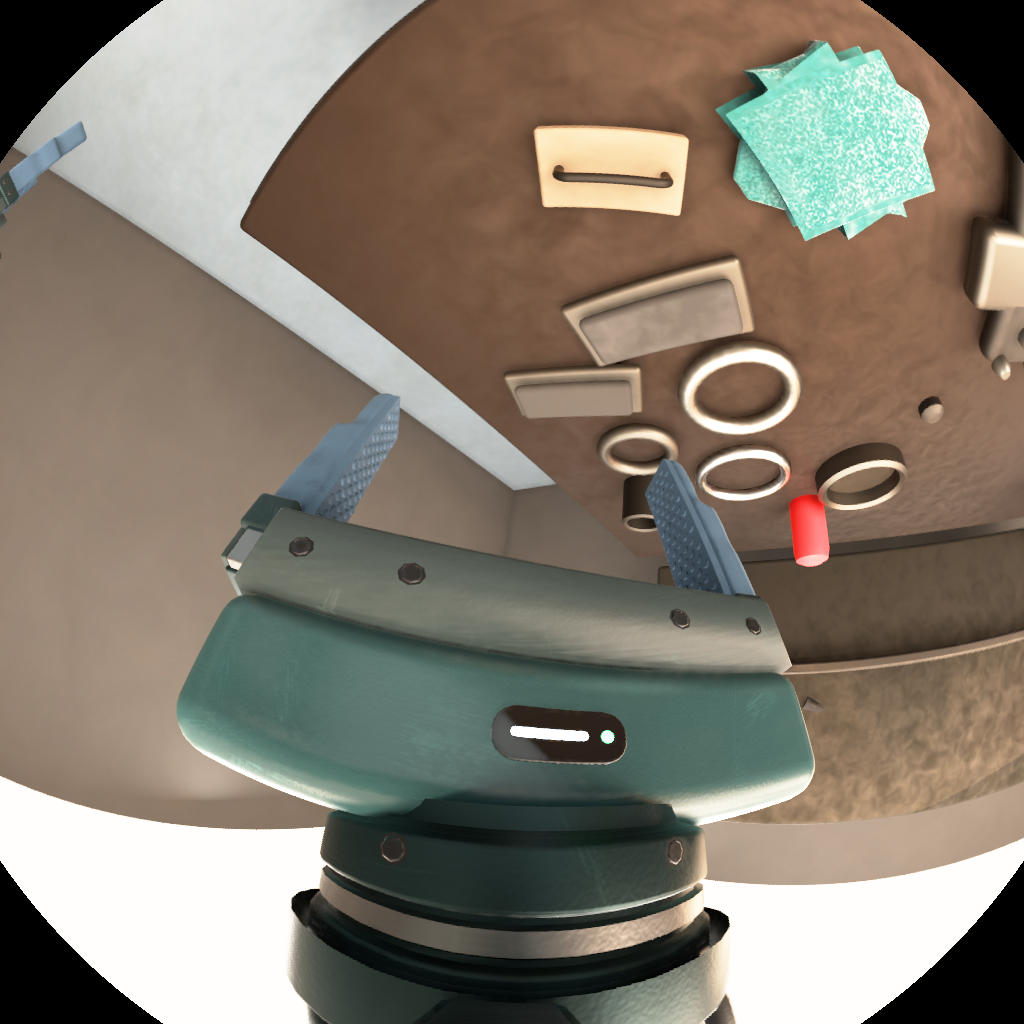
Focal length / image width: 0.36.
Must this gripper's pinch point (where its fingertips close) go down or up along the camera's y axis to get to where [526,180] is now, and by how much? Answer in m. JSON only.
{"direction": "up", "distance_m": 0.315}

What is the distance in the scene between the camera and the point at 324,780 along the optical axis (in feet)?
0.107

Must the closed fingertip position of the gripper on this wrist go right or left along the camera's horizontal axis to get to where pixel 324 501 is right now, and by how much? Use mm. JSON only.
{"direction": "left", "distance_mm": 56}

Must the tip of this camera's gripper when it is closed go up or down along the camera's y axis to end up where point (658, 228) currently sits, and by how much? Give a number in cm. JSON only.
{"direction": "up", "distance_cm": 28.1}

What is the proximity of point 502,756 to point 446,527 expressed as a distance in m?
2.285

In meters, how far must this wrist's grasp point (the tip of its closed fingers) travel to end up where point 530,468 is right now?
2.396

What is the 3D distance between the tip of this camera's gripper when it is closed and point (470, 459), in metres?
2.416

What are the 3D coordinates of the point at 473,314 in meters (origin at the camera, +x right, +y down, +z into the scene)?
(-0.054, -0.278, 0.474)

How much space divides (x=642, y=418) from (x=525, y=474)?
78.75 inches

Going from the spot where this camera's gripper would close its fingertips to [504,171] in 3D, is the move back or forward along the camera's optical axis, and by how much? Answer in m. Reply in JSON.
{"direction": "forward", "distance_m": 0.121}

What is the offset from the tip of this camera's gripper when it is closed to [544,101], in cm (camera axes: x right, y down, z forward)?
(2.2, -34.7, 4.0)

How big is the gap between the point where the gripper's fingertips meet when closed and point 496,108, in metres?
0.355

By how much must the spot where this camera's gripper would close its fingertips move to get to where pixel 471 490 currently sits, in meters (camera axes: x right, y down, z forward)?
(-0.281, -0.118, 2.356)

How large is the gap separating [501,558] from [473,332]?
1.711 ft

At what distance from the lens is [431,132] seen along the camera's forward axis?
22.8 centimetres

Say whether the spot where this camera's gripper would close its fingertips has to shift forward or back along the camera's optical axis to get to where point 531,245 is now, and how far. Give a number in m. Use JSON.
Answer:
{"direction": "forward", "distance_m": 0.208}

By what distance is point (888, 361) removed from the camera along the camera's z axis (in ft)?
1.067

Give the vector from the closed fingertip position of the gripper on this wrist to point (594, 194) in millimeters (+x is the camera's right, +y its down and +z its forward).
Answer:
(72, -280, 113)

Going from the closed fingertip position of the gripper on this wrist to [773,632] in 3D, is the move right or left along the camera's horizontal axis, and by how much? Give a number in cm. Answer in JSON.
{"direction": "right", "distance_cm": 5.1}

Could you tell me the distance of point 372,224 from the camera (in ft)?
1.111
